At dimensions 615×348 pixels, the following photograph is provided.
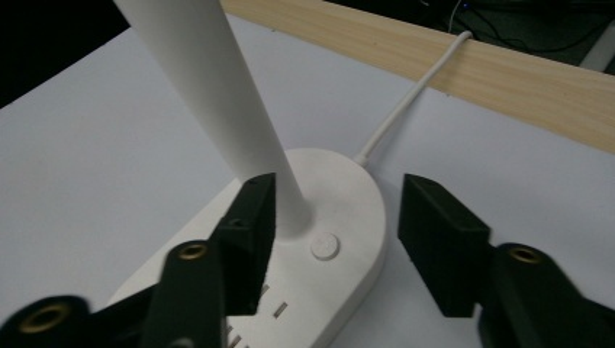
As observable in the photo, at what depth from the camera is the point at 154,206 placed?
0.237m

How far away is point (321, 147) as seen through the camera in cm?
23.4

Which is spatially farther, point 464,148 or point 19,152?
point 19,152

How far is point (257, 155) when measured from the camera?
0.113 m

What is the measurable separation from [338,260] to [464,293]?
83 millimetres

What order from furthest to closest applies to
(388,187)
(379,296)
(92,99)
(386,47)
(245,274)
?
(92,99) > (386,47) > (388,187) > (379,296) > (245,274)

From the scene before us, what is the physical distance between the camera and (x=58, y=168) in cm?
28.7

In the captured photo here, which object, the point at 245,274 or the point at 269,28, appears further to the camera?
the point at 269,28

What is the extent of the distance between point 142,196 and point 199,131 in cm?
7.1

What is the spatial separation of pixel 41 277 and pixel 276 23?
334 millimetres

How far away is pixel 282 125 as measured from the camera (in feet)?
0.838

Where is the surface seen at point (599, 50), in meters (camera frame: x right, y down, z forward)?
(0.992, -0.420, 1.065)

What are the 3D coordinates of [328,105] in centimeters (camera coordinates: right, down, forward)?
(1.8, -5.6, 25.7)

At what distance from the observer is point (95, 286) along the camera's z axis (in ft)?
0.685

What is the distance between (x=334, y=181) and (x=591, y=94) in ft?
0.690

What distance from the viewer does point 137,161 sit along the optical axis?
26.9 centimetres

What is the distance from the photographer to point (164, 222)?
226 mm

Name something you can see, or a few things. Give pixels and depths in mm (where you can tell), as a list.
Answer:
- round button (324,245): 156 mm
- white stem (218,102): 93 mm
- white cord (405,105)
